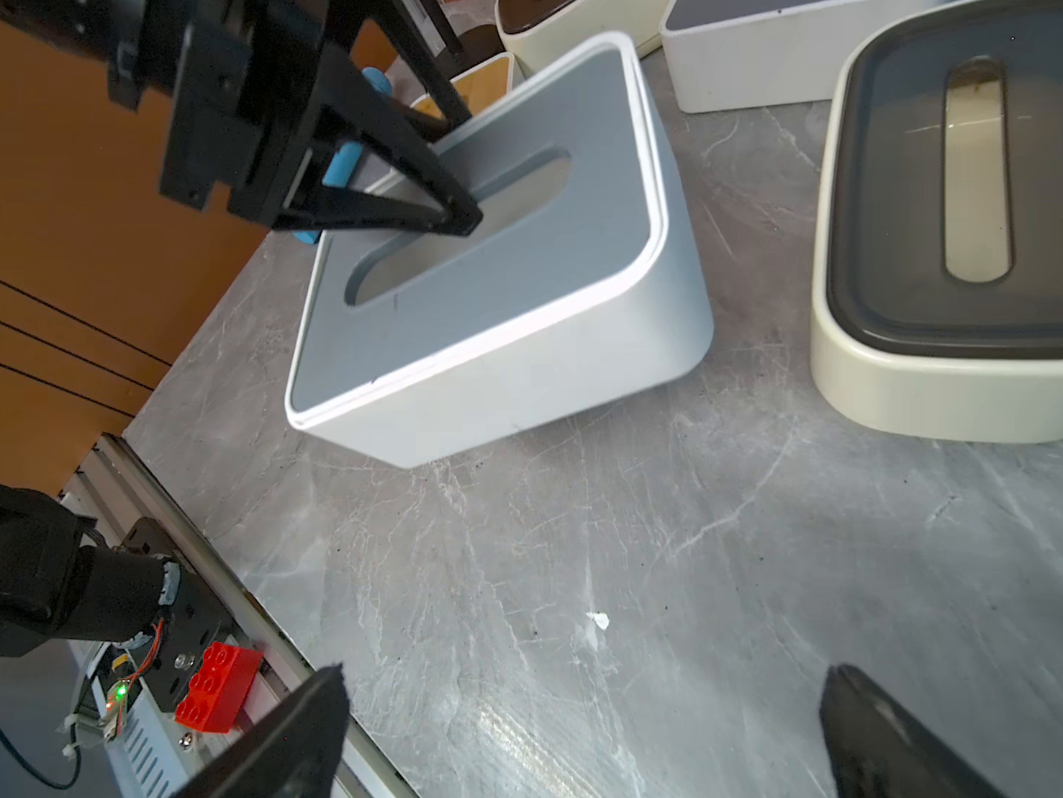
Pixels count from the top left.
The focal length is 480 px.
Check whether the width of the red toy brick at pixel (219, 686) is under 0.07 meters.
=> Yes
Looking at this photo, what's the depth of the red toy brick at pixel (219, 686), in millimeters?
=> 326
